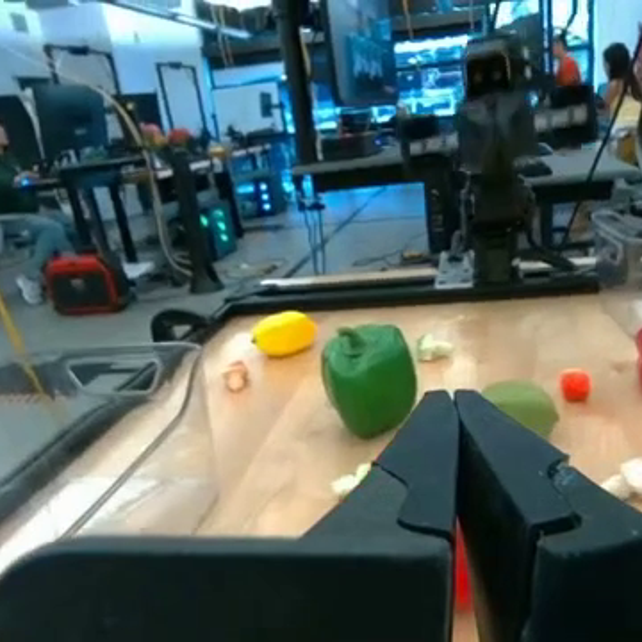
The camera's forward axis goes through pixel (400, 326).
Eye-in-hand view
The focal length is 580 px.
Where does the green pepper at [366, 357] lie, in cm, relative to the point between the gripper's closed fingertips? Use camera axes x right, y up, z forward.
[-3.6, -0.5, 33.4]
